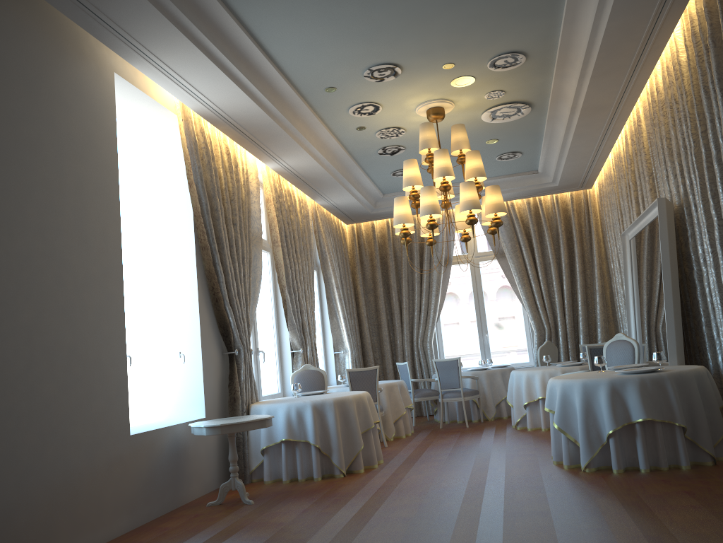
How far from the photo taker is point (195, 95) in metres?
6.46

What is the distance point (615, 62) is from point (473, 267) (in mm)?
6656

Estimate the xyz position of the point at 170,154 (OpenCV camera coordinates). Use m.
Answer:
(-2.18, -1.33, 7.13)

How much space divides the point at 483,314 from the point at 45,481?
31.8 feet

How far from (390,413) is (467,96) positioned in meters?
4.63

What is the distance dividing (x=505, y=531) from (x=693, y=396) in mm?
2567

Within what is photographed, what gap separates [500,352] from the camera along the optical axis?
1888 centimetres

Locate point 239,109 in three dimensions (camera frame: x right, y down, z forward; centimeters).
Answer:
(-134, -179, 690)

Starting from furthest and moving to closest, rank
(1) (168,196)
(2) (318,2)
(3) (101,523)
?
(1) (168,196)
(2) (318,2)
(3) (101,523)

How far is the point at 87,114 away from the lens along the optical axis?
210 inches

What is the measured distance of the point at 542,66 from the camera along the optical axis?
7.17 m

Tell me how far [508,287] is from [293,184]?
35.6 feet

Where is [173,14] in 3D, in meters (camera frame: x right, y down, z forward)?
(-1.53, -2.08, 5.08)

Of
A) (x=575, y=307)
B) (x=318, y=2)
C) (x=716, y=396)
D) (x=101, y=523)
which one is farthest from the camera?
(x=575, y=307)

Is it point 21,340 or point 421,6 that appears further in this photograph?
point 421,6

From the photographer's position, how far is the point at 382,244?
13223 millimetres

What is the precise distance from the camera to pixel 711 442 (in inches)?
217

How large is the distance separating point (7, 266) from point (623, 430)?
5199 mm

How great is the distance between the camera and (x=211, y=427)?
18.6ft

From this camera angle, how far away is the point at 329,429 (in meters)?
6.77

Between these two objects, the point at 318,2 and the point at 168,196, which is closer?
the point at 318,2

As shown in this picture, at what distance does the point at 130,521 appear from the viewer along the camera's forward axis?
5.20 meters

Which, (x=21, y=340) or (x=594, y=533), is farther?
(x=21, y=340)
